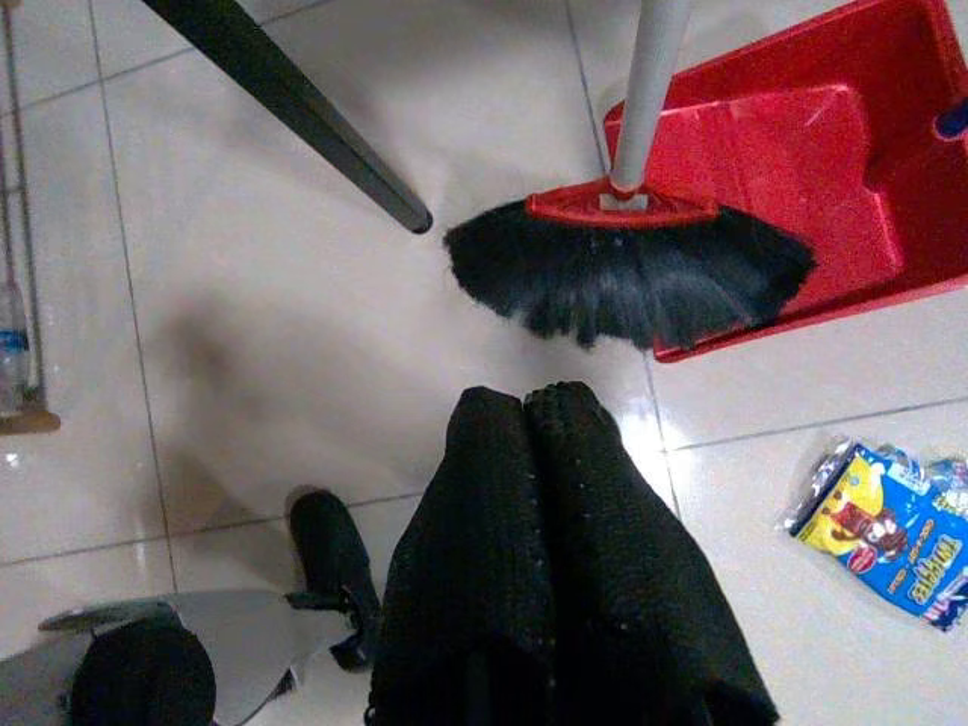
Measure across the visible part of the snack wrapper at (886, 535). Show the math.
True span ≈ 12.7 cm
Opposite edges: (860, 580), (932, 459)
Span in the image = √((932 - 860)² + (580 - 459)²) = 141 px
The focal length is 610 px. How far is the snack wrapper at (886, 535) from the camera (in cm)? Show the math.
Depth = focal length × true span / span in the image = 610 × 12.7 / 141 = 54.9 cm
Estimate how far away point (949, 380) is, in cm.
54.2
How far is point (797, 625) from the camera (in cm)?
56.3
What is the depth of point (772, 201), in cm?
57.3
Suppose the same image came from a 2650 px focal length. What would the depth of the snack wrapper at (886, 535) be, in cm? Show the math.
Depth = focal length × true span / span in the image = 2650 × 12.7 / 141 = 238.7 cm
